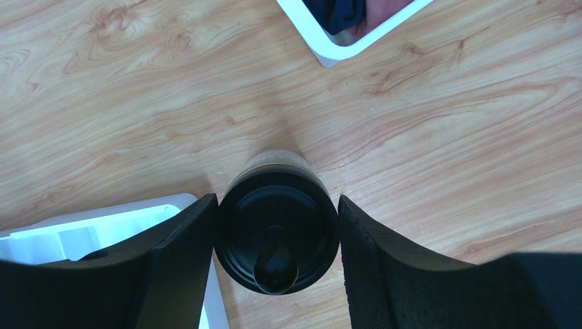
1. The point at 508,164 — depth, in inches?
around 9.9 in
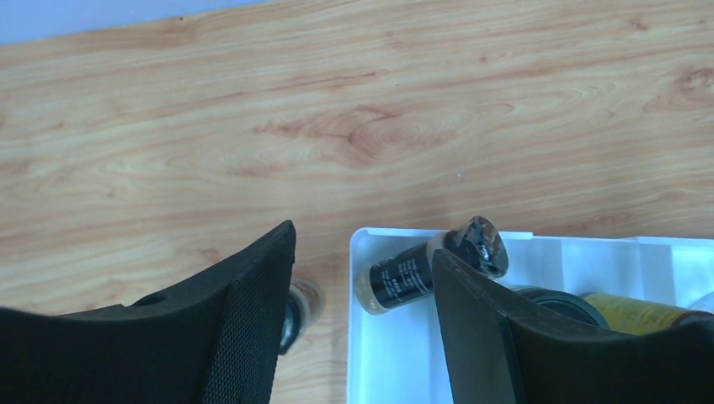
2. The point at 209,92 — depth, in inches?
around 13.3 in
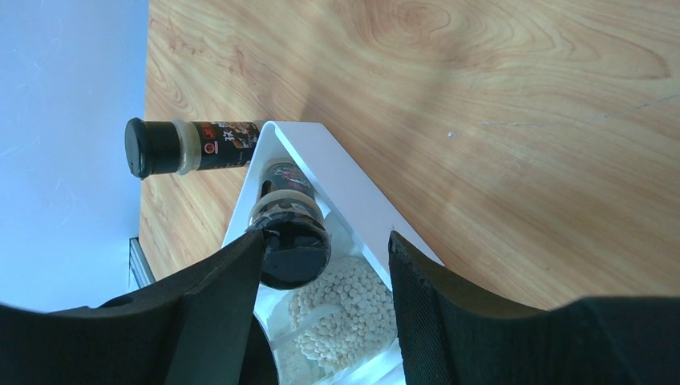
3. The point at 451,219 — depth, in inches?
around 7.0 in
